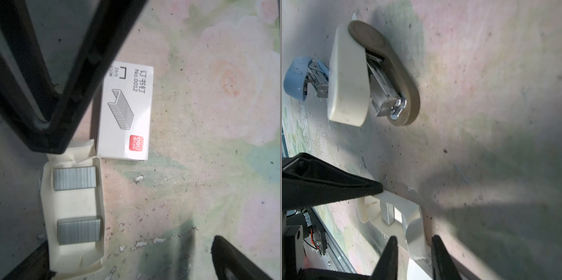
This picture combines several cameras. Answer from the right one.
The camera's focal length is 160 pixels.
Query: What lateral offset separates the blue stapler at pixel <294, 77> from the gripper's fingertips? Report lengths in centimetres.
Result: Estimate: 11.2 cm left.
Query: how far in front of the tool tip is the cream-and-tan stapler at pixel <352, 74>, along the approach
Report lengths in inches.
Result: About 1.0 in, forward only.
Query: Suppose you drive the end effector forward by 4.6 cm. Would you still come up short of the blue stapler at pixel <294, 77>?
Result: Yes
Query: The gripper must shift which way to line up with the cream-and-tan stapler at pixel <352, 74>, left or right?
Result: It's left for the cream-and-tan stapler at pixel <352, 74>.
